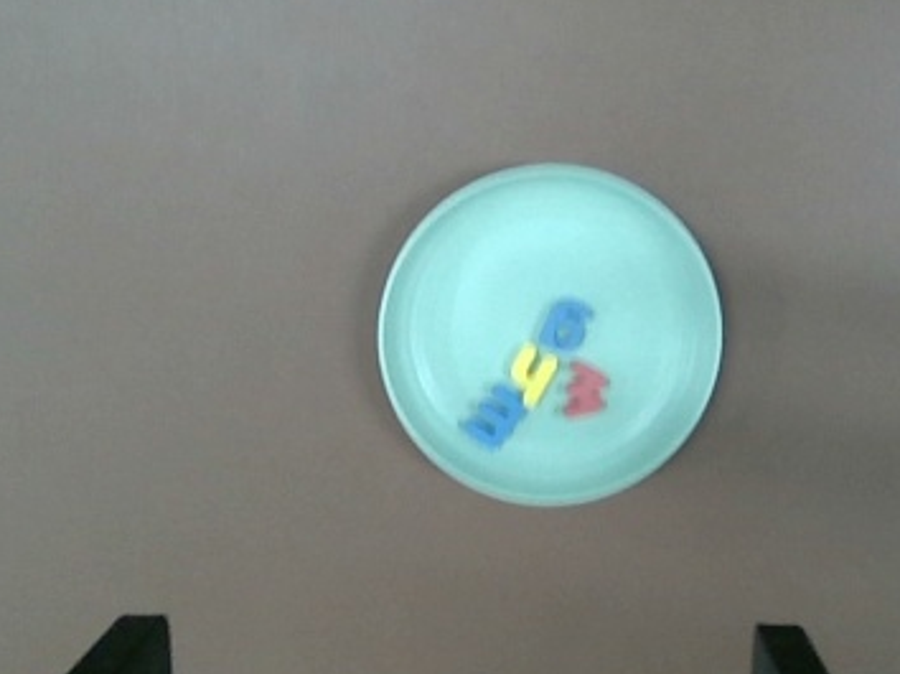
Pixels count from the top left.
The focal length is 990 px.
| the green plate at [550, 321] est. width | 7.8 inches. |
